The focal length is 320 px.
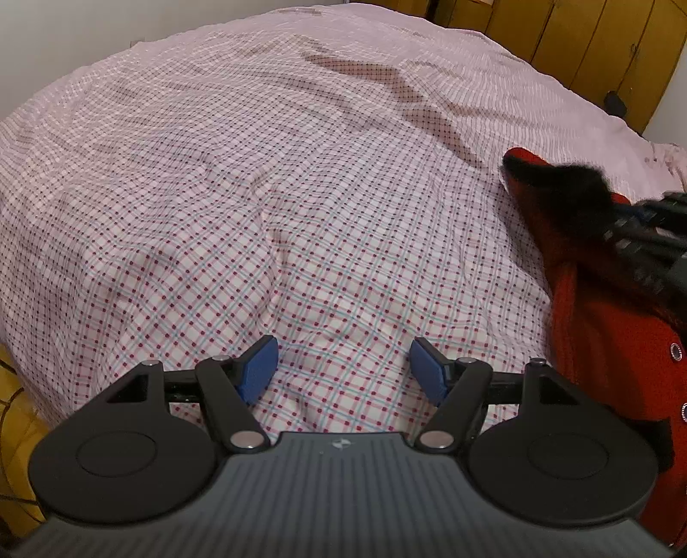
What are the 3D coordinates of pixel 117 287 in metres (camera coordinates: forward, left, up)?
(0.144, 0.122, -0.007)

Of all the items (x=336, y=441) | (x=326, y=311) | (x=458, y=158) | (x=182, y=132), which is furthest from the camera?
(x=458, y=158)

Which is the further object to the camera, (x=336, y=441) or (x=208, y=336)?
(x=208, y=336)

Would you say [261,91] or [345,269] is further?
[261,91]

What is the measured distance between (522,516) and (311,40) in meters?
0.556

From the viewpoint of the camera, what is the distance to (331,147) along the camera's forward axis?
0.267 metres

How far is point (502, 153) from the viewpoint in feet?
1.064

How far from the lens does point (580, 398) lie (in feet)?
0.218

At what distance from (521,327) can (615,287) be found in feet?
0.424

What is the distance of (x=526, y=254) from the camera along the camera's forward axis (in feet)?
0.760

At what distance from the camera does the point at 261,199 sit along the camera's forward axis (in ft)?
0.699

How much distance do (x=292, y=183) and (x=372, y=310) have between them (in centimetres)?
11.5

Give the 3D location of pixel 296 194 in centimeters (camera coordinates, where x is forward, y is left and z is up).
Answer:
(22.2, 3.4, 5.6)

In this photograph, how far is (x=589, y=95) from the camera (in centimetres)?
177.7

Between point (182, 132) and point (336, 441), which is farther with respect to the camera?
point (182, 132)

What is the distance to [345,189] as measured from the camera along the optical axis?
233 millimetres

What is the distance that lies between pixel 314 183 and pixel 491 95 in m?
0.443

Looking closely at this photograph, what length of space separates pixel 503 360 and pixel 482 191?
16.8cm

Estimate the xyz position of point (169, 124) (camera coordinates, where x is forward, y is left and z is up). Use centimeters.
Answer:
(24.6, 16.3, 13.9)

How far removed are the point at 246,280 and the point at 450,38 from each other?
1.106 meters

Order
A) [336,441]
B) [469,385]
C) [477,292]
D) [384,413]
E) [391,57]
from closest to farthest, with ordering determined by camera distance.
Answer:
[336,441] → [469,385] → [384,413] → [477,292] → [391,57]

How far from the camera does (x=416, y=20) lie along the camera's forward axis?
1001 millimetres

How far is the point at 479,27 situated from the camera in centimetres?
192.6
